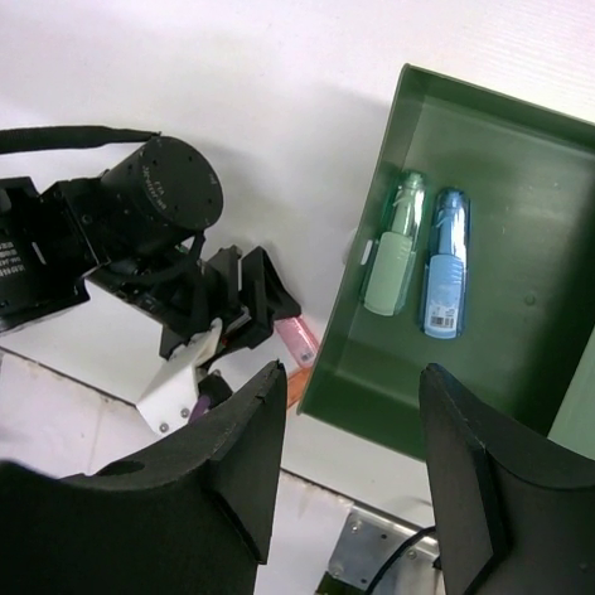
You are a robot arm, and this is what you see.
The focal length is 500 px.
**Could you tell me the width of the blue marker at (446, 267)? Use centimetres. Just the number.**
2.2

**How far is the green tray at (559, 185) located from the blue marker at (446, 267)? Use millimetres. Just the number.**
76

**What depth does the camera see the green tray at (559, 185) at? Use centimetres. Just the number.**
27.3

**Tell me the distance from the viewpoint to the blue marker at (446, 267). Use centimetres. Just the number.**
28.3

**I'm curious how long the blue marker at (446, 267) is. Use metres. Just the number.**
0.087

